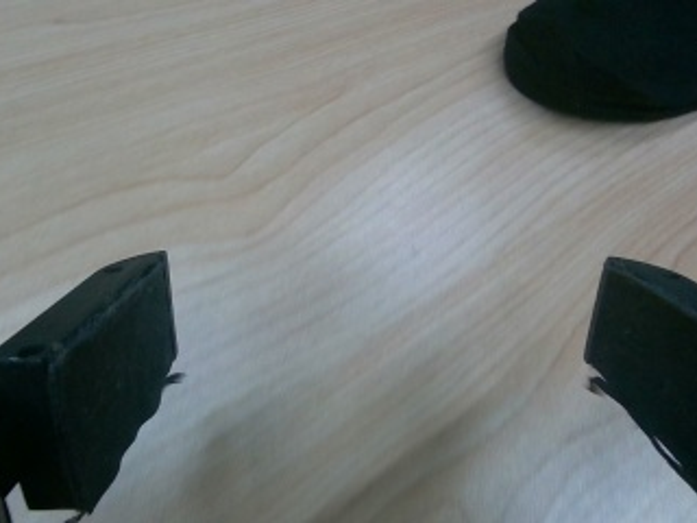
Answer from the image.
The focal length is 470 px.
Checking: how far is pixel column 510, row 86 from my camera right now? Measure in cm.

19.8 cm

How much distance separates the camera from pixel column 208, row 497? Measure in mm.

105 mm

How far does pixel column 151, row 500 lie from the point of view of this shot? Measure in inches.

4.1 in

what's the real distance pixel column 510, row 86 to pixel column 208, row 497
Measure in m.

0.186 m

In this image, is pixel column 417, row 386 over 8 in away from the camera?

No

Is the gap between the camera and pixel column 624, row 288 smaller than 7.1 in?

Yes

